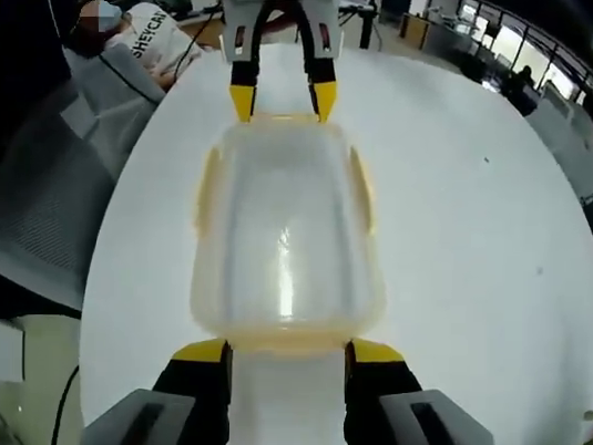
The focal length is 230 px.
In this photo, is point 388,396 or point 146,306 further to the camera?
point 146,306

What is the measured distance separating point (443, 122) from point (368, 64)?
0.252 metres

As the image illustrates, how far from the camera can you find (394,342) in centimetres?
16.7

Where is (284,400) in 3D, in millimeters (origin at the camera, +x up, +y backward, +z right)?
(-135, -142, -7)

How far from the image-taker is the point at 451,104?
15.98 inches

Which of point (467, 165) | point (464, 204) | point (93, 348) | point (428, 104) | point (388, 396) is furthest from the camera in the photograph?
point (428, 104)

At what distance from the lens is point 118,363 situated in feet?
0.464

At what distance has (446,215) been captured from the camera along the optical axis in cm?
23.7

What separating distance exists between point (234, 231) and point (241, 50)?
0.515ft

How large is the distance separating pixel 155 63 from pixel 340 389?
1035 millimetres

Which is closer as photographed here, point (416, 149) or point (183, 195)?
point (183, 195)

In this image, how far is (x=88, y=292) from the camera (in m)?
0.174

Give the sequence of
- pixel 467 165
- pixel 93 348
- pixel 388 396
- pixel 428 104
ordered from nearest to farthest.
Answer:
pixel 388 396 < pixel 93 348 < pixel 467 165 < pixel 428 104

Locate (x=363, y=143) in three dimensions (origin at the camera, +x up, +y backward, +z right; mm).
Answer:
(105, -290, 88)

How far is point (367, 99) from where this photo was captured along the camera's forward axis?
0.360 meters

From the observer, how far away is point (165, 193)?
242mm

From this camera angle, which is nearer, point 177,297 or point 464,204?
point 177,297

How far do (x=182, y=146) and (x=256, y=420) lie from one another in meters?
0.325

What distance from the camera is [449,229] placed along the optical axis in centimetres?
22.7

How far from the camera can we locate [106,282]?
0.182m

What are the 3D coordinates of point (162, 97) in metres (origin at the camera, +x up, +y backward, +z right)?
(0.266, -0.381, -0.271)

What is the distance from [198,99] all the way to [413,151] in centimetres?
36.2

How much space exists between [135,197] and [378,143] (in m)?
0.320
